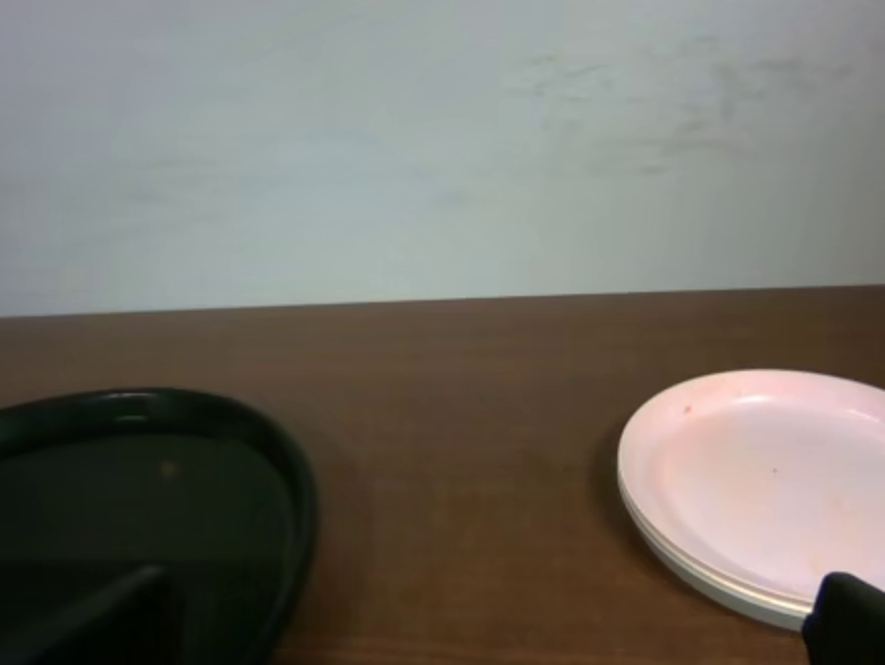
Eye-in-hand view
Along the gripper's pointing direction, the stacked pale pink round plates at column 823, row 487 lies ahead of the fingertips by 22.1 cm.
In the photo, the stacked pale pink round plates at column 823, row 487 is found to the right of the gripper.
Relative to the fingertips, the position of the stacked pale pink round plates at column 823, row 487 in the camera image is higher.
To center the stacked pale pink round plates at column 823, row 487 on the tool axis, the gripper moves 17.6 cm right and 13.5 cm down.
